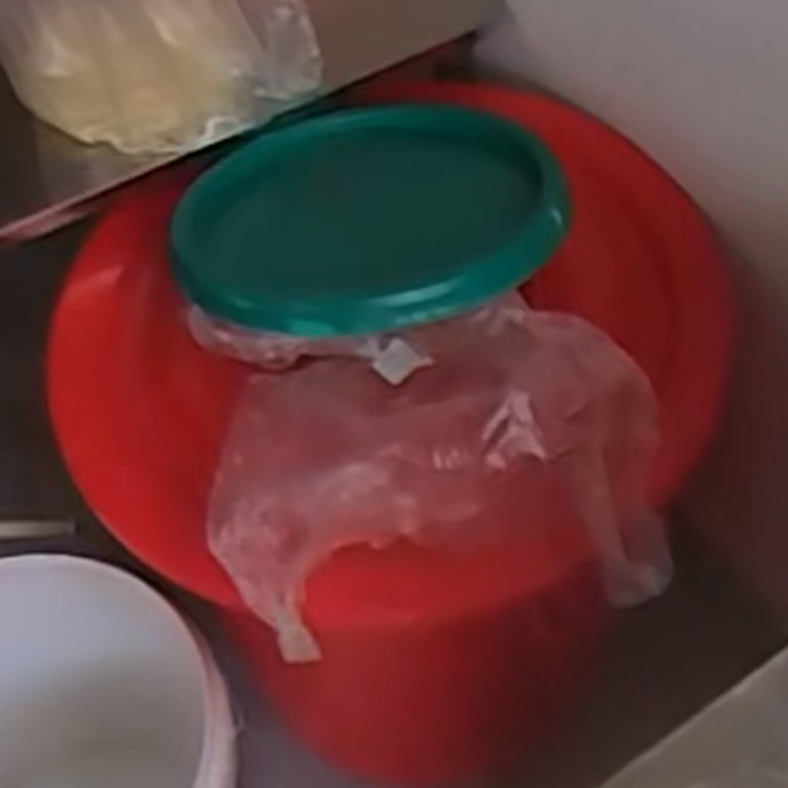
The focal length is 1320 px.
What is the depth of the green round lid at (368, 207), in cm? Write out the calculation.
Edges: (169, 254), (568, 186)
Actual size ≈ 30.2 cm
Apparent size = √((568 - 169)² + (254 - 186)²) = 405 px
Distance from the camera = focal length × actual size / apparent size = 1320 × 30.2 / 405 = 98.4 cm
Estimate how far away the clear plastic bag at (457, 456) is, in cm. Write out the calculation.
Edges: (207, 519), (663, 519)
Actual size ≈ 29.3 cm
Apparent size = 663 - 207 = 456 px
Distance from the camera = focal length × actual size / apparent size = 1320 × 29.3 / 456 = 84.8 cm
